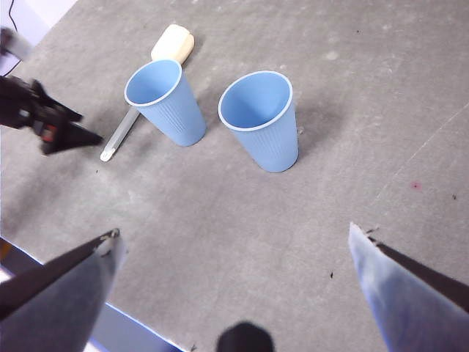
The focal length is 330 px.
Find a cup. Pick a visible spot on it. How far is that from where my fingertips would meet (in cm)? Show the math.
Where the fingertips would meet: at (240, 238), depth ≈ 13.4 cm
Cup: at (256, 109), depth ≈ 40.6 cm
Ahead = object depth - fingertip depth = 40.6 - 13.4 = 27.2 cm
Right of the fingertips ≈ 2.0 cm
Down from the fingertips ≈ -10.6 cm
Total distance = sqrt(ahead^2 + right^2 + down^2) = sqrt(27.2^2 + 2.0^2 + (-10.6)^2) = 29.3 cm
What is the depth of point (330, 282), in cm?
33.6
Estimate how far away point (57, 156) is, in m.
0.59
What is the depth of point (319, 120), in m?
0.44
